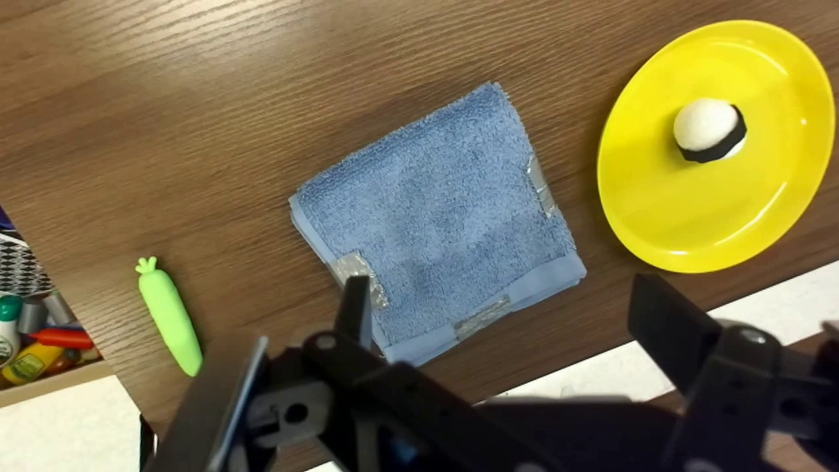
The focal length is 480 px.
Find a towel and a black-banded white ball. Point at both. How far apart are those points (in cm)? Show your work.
Towel: pixel (438, 223), depth ≈ 34.2 cm
Black-banded white ball: pixel (707, 126), depth ≈ 31.8 cm
Difference across the image ≈ 18.8 cm
Depth difference = 34.2 − 31.8 = 2.4 cm
Distance = √(difference across the image² + depth difference²) = √(18.8² + 2.4²) = 19.0 cm
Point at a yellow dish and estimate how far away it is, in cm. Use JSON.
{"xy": [656, 190], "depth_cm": 36.5}
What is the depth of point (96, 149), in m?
0.322
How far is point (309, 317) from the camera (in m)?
0.376
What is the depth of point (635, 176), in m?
0.359
